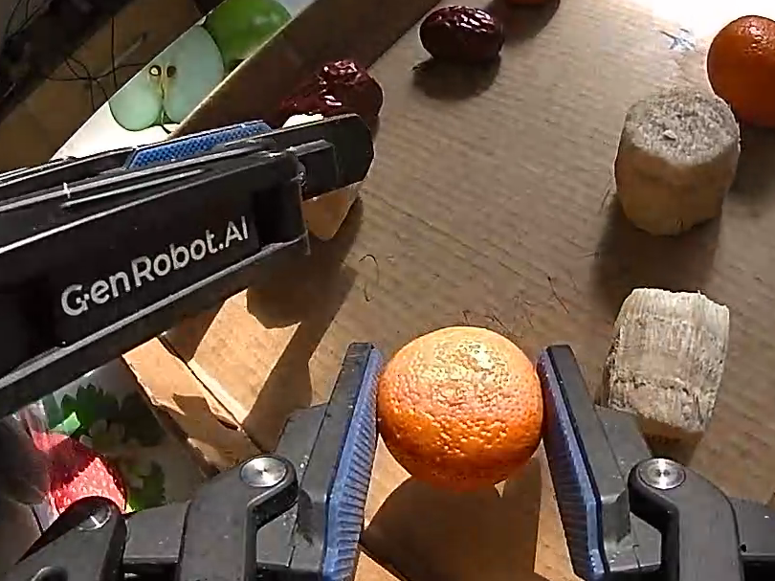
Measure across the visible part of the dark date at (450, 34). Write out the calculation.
Real size ≈ 3.0 cm
Edges: (420, 34), (503, 34)
Size in the image = 503 - 420 = 83 px
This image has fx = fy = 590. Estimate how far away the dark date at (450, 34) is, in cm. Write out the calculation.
Distance = focal length × real size / size in the image = 590 × 3.0 / 83 = 21.3 cm
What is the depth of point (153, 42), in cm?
142.7
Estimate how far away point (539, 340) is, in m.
0.145
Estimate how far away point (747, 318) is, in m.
0.134
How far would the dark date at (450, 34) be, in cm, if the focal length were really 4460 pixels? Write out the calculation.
Distance = focal length × real size / size in the image = 4460 × 3.0 / 83 = 161.2 cm
